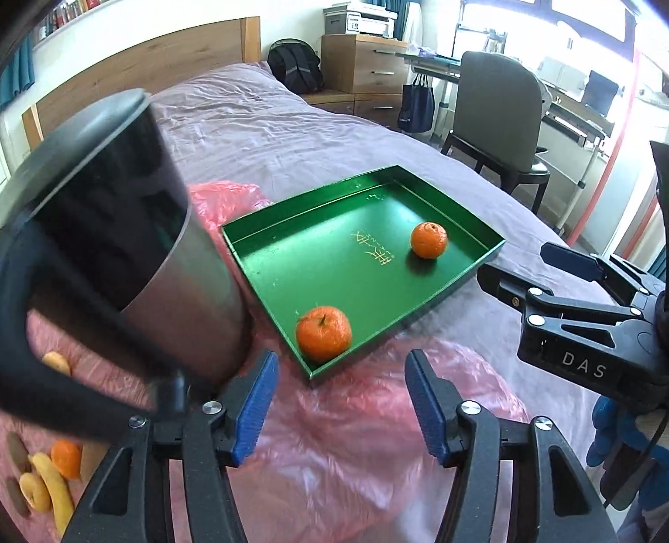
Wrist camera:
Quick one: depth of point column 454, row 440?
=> 6.1 cm.
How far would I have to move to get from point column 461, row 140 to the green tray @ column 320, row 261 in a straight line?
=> 104.7 cm.
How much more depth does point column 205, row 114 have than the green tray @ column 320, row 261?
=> 46.2 cm.
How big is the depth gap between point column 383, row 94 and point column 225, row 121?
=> 82.4 cm.
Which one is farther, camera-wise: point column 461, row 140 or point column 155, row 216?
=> Point column 461, row 140.
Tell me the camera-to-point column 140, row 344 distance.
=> 11.9 cm.
